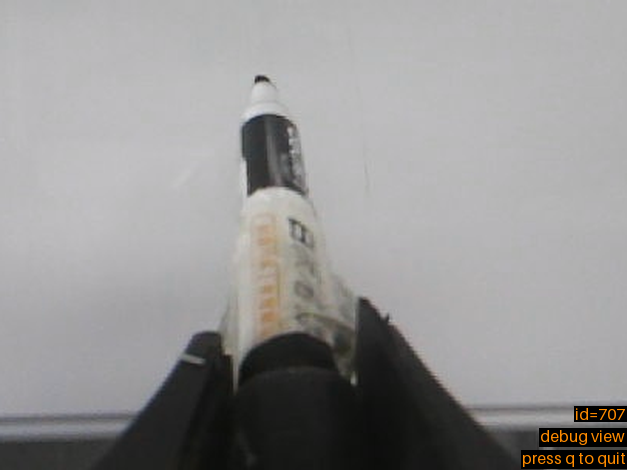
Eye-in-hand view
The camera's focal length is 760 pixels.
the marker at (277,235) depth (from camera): 0.129m
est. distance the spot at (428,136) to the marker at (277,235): 0.210m
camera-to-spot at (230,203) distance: 0.346m
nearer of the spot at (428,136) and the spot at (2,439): the spot at (428,136)
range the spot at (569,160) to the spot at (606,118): 0.024m
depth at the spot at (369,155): 0.332m
